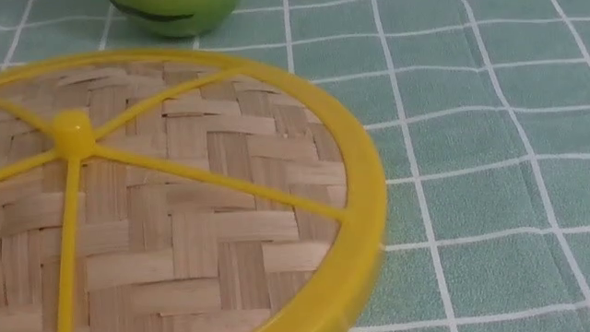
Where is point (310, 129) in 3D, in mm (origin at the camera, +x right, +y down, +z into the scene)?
(6, -15, 338)

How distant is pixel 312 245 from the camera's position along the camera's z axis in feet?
0.936

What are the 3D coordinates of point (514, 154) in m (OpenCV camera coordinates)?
(0.093, -0.005, 0.354)

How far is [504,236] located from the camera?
317 millimetres

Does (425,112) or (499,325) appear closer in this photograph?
(499,325)

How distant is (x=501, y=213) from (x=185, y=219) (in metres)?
0.124

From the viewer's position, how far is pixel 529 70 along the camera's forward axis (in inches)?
15.67

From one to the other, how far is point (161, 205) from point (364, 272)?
0.255 feet

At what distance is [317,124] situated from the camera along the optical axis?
0.340 meters

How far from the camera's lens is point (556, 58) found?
40.4 centimetres

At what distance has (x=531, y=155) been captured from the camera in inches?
13.91

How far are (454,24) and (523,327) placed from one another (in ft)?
0.654

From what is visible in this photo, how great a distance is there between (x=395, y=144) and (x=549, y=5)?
5.40 inches

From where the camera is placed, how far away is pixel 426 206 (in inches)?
13.17

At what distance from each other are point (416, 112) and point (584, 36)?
0.102m

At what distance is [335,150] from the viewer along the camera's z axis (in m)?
0.328

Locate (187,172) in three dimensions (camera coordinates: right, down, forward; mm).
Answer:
(-40, 3, 315)

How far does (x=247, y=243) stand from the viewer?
0.287 metres

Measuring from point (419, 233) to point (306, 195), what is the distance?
0.163 feet
